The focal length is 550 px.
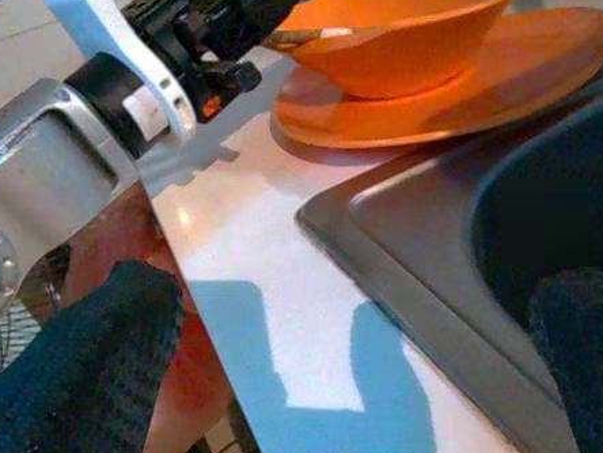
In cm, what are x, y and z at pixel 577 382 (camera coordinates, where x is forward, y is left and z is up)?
(8.4, -4.4, -2.5)

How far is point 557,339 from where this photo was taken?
90mm

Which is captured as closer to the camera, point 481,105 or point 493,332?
point 493,332

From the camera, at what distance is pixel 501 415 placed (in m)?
0.148

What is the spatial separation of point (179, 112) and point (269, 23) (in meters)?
0.067

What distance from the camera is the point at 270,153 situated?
34.3cm

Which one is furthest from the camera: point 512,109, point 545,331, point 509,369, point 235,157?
point 235,157

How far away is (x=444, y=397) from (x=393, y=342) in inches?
1.18

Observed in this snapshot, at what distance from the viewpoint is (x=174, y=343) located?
0.330 ft

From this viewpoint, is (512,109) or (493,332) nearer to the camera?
(493,332)

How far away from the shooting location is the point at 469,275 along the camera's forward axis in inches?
7.80

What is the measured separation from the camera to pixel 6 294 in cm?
23.3

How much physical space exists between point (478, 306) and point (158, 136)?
174mm

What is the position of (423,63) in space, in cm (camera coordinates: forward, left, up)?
(31.8, -7.2, 9.6)

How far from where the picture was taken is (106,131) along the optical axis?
249mm

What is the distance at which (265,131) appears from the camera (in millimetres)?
373

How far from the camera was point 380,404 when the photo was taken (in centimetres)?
16.8

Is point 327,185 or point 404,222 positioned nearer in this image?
point 404,222

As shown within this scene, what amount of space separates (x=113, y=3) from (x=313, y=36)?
11.3 centimetres

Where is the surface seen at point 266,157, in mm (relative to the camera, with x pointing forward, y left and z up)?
(340, 22, 43)

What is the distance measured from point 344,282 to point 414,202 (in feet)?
0.187

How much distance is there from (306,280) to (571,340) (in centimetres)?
15.0

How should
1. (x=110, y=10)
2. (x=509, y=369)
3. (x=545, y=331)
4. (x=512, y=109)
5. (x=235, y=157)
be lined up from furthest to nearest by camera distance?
(x=235, y=157) → (x=512, y=109) → (x=110, y=10) → (x=509, y=369) → (x=545, y=331)
